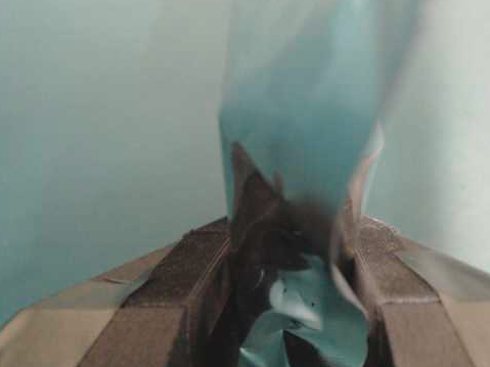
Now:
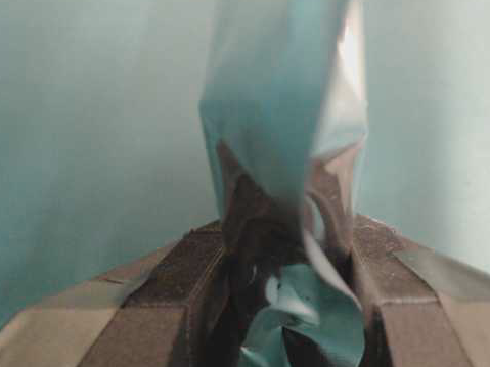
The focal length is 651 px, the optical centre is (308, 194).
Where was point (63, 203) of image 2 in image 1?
[59, 205]
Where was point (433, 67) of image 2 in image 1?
[427, 71]
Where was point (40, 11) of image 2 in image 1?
[37, 17]
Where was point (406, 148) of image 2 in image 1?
[401, 150]
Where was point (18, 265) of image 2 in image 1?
[13, 265]
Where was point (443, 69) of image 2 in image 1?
[437, 72]
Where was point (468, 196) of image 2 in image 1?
[462, 197]
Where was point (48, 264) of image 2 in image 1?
[43, 264]
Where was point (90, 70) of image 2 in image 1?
[86, 74]
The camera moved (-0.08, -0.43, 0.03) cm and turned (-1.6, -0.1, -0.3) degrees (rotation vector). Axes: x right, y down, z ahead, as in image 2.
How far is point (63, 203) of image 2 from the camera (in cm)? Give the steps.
In image 1: (59, 205)
Lens distortion: small
Corrected for the turn = (59, 205) rotated by (1.6, 0.1, 0.3) degrees = (60, 186)
Shift in y = 186 − 203 = -17 px
Pixels from centre = 186 − 194 = -8 px
Depth = (focal length × move down − pixels from centre × move ahead) ÷ shift = (651 × (-0.43) − (-8) × 0.03) ÷ (-17) = (-279.93 − (-0.24)) ÷ (-17) = -279.69 ÷ (-17) = 16.5 cm
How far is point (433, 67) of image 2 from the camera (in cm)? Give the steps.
In image 1: (427, 71)
Lens distortion: small
Corrected for the turn = (427, 71) rotated by (1.6, 0.1, 0.3) degrees = (430, 53)
Shift in y = 53 − 67 = -14 px
Pixels from centre = 53 − 194 = -141 px
Depth = (focal length × move down − pixels from centre × move ahead) ÷ shift = (651 × (-0.43) − (-141) × 0.03) ÷ (-14) = (-279.93 − (-4.23)) ÷ (-14) = -275.7 ÷ (-14) = 19.7 cm
